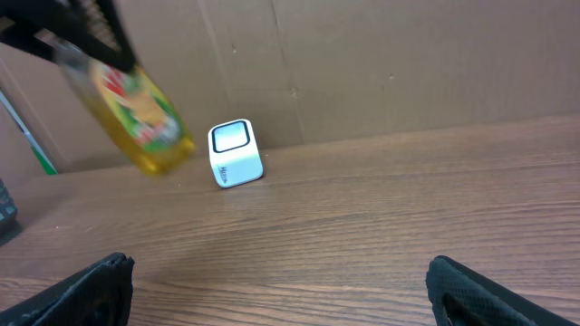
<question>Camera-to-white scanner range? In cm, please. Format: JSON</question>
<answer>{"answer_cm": 53.3}</answer>
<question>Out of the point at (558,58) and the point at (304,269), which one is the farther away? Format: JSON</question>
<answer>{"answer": "point at (558,58)"}</answer>
